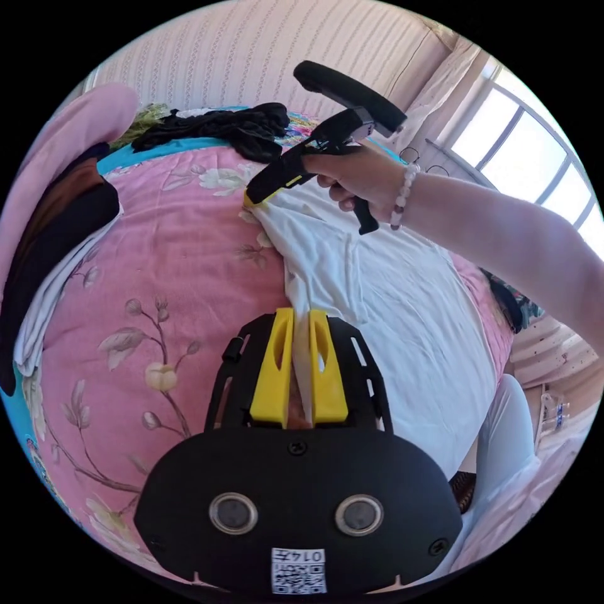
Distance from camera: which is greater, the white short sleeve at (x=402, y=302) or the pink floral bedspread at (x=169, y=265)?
The white short sleeve.
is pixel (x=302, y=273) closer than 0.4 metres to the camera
Yes.
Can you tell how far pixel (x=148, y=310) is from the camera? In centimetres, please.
12.6 centimetres.
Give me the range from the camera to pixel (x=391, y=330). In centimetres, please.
21.4 centimetres.
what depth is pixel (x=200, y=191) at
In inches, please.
8.3 inches.
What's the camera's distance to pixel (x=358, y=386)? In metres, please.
0.070 metres.
